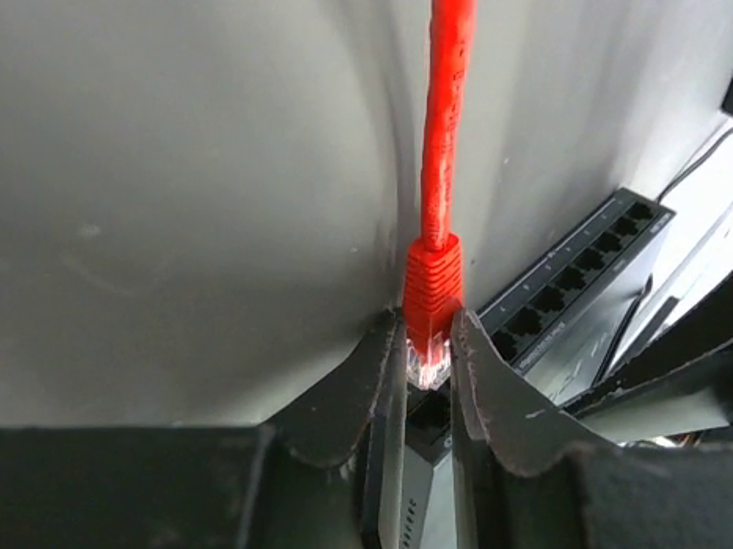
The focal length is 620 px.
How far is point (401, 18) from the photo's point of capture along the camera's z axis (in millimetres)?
99

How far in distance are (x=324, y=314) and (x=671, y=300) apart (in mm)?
541

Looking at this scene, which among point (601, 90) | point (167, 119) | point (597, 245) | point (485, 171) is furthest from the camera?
point (597, 245)

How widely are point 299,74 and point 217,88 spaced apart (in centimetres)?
1.4

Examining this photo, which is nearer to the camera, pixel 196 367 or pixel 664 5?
pixel 196 367

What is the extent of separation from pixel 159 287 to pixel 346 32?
0.05 m

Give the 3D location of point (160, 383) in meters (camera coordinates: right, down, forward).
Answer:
(-0.032, 0.017, 0.100)

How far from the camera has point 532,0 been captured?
126 mm

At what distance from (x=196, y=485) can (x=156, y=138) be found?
2.15 inches

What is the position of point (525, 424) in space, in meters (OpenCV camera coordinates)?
(0.021, 0.020, 0.080)

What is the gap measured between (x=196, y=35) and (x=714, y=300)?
15.3 cm

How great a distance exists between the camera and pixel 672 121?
0.26 m

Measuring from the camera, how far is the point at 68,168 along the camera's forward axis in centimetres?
7.1

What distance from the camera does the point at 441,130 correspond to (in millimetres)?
107

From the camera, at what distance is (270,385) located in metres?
0.12

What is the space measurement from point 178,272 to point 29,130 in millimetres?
30

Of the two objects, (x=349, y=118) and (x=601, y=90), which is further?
(x=601, y=90)

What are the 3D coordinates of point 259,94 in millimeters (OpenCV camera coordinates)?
(-15, -25, 86)

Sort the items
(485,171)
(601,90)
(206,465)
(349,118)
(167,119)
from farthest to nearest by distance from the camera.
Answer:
(601,90)
(485,171)
(349,118)
(167,119)
(206,465)

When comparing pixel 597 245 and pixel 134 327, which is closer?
pixel 134 327

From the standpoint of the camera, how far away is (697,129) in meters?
0.31

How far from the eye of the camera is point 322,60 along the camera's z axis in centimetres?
9.1

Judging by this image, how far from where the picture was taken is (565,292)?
0.20 m
